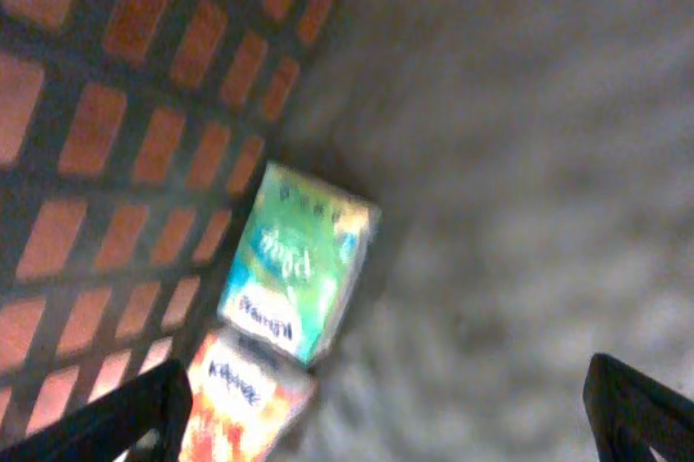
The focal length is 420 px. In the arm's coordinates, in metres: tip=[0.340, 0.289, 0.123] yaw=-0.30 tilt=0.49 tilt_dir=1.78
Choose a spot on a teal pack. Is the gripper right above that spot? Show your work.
Teal pack: at (310, 223)
Going straight down, the gripper lands at: (443, 297)
Error right in the image ≈ -0.051 m
Error up in the image ≈ 0.033 m
Image right, in the arm's axes = (cos(yaw), sin(yaw)) = (cos(-0.30), sin(-0.30)) = (0.955, -0.296)
Image up, in the arm's axes = (-sin(yaw), cos(yaw)) = (0.296, 0.955)
Move = error right × image right + error up × image up = -0.051 × (0.955, -0.296) + 0.033 × (0.296, 0.955) = (-0.039, 0.047) m
Goal = tip + move = (0.340, 0.289) + (-0.039, 0.047) = (0.301, 0.336) m
Length of the move = √((-0.039)² + 0.047²) = 0.061 m
Lined up (within 0.02 m)? 0.061 ≥ 0.02, so no
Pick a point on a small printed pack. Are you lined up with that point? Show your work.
Small printed pack: at (253, 392)
Going straight down, the gripper lands at: (443, 297)
Error right in the image ≈ -0.081 m
Error up in the image ≈ -0.043 m
Image right, in the arm's axes = (cos(yaw), sin(yaw)) = (cos(-0.30), sin(-0.30)) = (0.955, -0.296)
Image up, in the arm's axes = (-sin(yaw), cos(yaw)) = (0.296, 0.955)
Move = error right × image right + error up × image up = -0.081 × (0.955, -0.296) + (-0.043) × (0.296, 0.955) = (-0.090, -0.017) m
Goal = tip + move = (0.340, 0.289) + (-0.090, -0.017) = (0.250, 0.272) m
Length of the move = √((-0.090)² + (-0.017)²) = 0.092 m
Lined up (within 0.02 m)? 0.092 ≥ 0.02, so no
